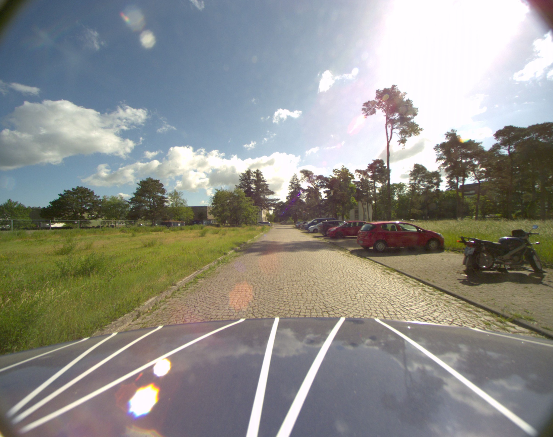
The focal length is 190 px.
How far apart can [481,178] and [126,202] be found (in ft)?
359

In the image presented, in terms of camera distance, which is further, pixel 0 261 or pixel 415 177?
pixel 415 177

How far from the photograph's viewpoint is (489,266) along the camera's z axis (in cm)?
546

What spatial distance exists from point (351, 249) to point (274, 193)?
62005 mm

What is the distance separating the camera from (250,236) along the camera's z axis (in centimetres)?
1871

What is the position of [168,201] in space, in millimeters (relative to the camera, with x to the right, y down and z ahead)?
(-43924, -7478, 77837)

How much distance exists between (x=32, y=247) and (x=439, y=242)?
24.3 metres

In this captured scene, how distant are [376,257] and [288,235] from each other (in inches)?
589

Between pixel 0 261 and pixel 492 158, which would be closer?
pixel 0 261

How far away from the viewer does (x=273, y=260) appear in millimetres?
8868

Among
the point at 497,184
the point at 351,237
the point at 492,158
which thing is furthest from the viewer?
the point at 497,184

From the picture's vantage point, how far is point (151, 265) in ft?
22.7

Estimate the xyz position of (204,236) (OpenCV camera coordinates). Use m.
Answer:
(-7.43, 1.65, 19.83)

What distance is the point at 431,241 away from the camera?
9.15 m

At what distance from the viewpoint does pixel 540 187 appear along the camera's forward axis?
35.9 m

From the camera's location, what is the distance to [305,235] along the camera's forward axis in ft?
80.1

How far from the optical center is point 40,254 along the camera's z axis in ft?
31.9

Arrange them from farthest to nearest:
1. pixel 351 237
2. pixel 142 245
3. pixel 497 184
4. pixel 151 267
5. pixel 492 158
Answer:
1. pixel 497 184
2. pixel 492 158
3. pixel 351 237
4. pixel 142 245
5. pixel 151 267

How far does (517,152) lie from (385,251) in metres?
52.7

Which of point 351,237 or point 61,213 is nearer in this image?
point 351,237

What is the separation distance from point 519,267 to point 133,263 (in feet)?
40.0

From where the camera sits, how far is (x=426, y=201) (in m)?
63.2

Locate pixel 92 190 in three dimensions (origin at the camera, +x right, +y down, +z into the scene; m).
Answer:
(-74.65, -12.09, 78.53)
